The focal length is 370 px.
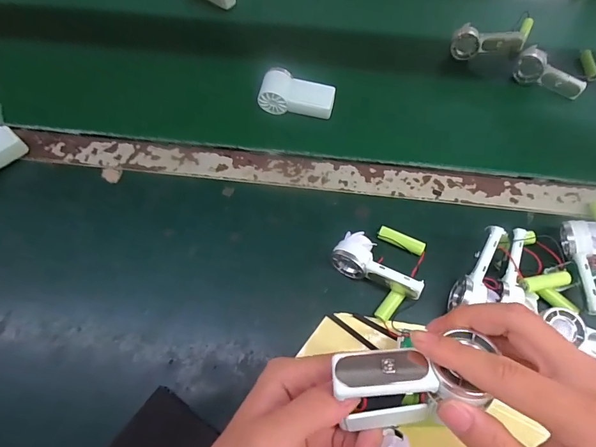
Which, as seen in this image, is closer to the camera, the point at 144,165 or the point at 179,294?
the point at 179,294

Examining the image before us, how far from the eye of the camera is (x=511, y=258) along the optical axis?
1.123 feet

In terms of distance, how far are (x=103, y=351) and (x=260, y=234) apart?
189mm

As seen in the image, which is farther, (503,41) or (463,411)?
(503,41)

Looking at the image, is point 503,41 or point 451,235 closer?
point 451,235

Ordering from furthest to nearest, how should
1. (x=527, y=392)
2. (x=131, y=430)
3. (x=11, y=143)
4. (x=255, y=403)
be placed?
(x=11, y=143) > (x=131, y=430) > (x=255, y=403) > (x=527, y=392)

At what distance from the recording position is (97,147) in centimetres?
48.5

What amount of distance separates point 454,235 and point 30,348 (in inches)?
17.52

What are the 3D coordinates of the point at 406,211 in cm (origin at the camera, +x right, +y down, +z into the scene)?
(12.4, -1.4, 41.3)

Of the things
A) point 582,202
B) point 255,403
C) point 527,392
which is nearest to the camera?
point 527,392

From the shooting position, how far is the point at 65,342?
0.385m

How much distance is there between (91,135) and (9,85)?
21.6 cm

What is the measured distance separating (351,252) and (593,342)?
8.96 inches

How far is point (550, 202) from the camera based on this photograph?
402mm

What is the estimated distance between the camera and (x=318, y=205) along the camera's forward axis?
424 millimetres

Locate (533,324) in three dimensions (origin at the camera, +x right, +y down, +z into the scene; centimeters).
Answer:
(12.8, 5.5, 19.2)

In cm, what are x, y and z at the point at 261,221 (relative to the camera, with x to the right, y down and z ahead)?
(-4.0, -0.3, 42.5)

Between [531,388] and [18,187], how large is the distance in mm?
550

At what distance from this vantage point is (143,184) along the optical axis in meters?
0.458

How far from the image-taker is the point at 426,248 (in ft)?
1.281

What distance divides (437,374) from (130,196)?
1.273 ft

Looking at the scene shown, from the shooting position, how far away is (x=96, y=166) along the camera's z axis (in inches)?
18.53

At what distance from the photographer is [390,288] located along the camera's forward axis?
1.218 ft
